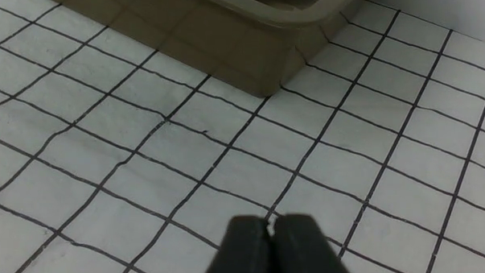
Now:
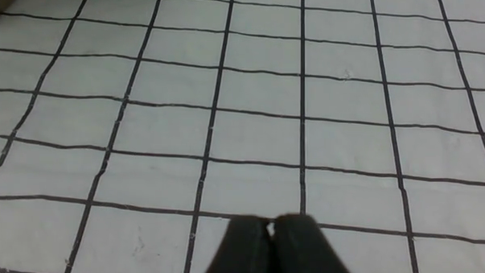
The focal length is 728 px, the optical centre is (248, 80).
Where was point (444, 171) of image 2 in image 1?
out of view
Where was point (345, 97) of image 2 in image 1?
out of view
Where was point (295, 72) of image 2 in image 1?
out of view
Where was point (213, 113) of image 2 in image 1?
[439, 241]
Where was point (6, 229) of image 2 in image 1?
out of view
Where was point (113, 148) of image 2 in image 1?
[349, 247]
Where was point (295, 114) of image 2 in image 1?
out of view
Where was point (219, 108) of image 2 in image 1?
[446, 237]
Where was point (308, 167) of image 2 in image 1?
out of view
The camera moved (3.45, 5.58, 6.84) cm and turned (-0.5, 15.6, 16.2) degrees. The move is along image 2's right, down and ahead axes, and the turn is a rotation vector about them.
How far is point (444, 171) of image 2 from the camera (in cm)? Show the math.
Match in image 1: out of view, so can't triangulate
Depth by eye ≈ 36.3 cm
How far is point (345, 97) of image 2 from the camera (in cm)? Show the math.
Match in image 1: out of view, so can't triangulate
Depth by eye ≈ 40.8 cm
